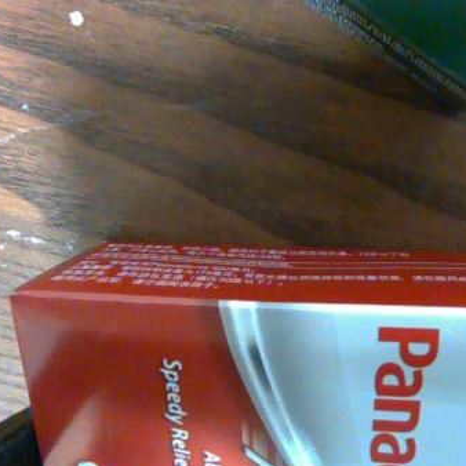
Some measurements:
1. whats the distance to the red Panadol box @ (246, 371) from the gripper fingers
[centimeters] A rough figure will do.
Approx. 4 cm.
